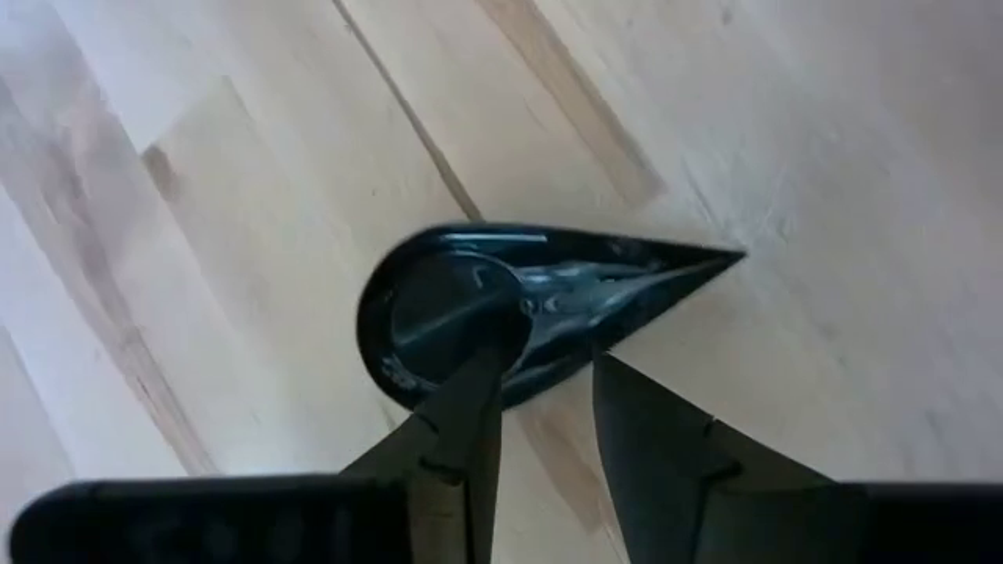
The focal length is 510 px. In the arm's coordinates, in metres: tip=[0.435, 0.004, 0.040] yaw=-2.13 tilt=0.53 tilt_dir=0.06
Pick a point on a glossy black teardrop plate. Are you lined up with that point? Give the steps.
Glossy black teardrop plate: pixel (535, 292)
Going straight down, the gripper lands at: (566, 369)
Gap right in the image ≈ -0.006 m
Gap up in the image ≈ 0.019 m
Image right, in the arm's axes = (cos(yaw), sin(yaw)) = (cos(-2.13), sin(-2.13)) = (-0.531, -0.848)
Image up, in the arm's axes = (-sin(yaw), cos(yaw)) = (0.848, -0.531)
Move = gap right × image right + gap up × image up = -0.006 × (-0.531, -0.848) + 0.019 × (0.848, -0.531) = (0.019, -0.005) m
Target = tip + move = (0.435, 0.004) + (0.019, -0.005) = (0.454, -0.001) m
Distance to move = √(0.019² + (-0.005)²) = 0.01965 m
Lined up (within 0.02 m)? 0.01965 < 0.02, so yes
